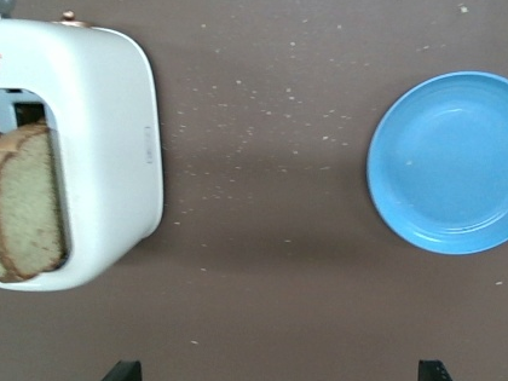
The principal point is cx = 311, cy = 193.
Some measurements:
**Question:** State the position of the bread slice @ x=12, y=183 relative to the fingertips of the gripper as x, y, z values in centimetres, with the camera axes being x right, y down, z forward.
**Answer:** [-19.5, -6.9, 15.6]

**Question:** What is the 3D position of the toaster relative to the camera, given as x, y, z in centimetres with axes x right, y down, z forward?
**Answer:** [-22.9, -9.0, 34.7]

